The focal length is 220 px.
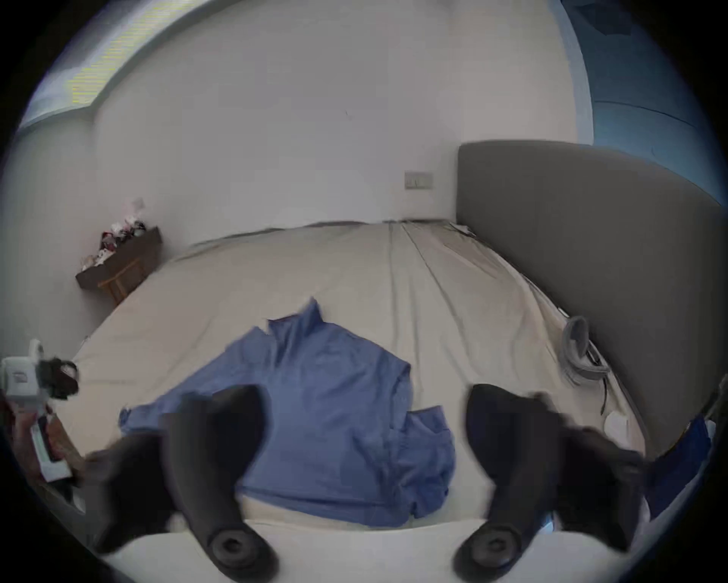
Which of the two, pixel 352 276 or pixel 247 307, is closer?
pixel 247 307

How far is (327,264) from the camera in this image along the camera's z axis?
0.881m

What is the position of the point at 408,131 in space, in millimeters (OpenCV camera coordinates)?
(267, -948, 1032)

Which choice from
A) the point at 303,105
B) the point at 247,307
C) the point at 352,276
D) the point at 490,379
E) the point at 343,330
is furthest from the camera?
the point at 303,105

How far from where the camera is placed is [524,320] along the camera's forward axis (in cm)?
52.5

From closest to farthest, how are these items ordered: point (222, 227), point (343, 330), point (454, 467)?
point (454, 467) → point (343, 330) → point (222, 227)

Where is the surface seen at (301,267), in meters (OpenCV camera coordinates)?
(-0.257, -0.100, 0.866)

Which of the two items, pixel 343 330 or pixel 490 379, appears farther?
pixel 343 330

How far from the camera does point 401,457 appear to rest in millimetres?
269

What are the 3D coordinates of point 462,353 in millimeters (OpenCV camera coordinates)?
(228, 143, 455)

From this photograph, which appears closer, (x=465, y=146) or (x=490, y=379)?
(x=490, y=379)

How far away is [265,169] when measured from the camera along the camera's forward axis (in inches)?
43.49

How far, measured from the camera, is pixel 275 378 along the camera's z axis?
1.340 ft

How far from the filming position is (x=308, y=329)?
20.42 inches

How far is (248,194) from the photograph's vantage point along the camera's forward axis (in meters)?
1.180

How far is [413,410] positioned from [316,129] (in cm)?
137.8

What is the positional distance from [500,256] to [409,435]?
0.871m

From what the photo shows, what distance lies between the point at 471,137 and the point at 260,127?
125.9 cm

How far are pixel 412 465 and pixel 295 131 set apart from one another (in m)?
1.490

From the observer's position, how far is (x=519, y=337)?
1.552 ft

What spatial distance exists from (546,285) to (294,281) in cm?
90.4

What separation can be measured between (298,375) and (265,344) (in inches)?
5.24

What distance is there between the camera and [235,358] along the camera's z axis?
1.471ft
